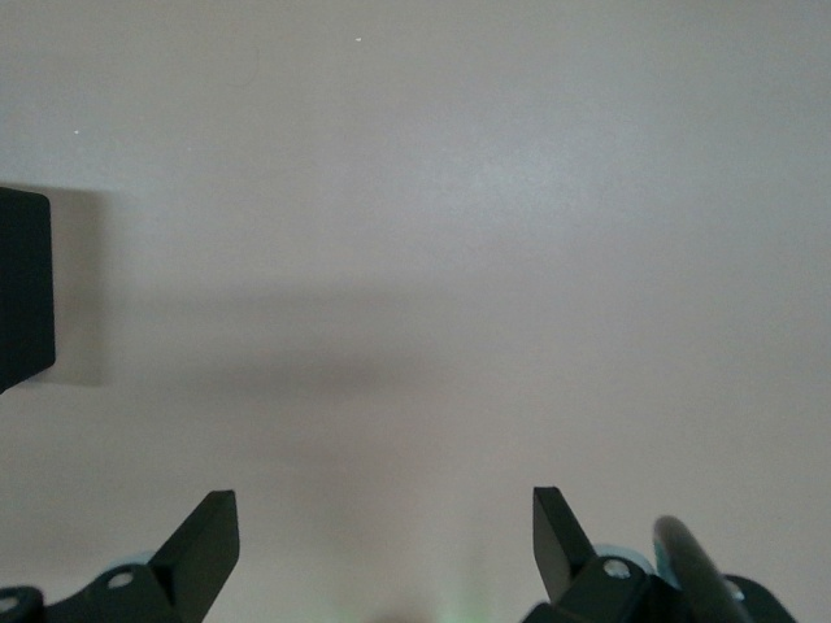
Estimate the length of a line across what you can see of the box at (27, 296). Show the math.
True size ≈ 21.5 cm
Edges: (27, 192), (27, 378)
Apparent size = 378 − 192 = 186 px
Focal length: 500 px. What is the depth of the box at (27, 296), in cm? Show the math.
Distance from the camera = focal length × true size ÷ apparent size = 500 × 21.5 ÷ 186 = 57.8 cm
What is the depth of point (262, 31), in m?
0.574
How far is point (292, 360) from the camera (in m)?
0.644
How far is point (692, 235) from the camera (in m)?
0.605
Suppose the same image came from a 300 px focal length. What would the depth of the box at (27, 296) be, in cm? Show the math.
Distance from the camera = focal length × true size ÷ apparent size = 300 × 21.5 ÷ 186 = 34.7 cm
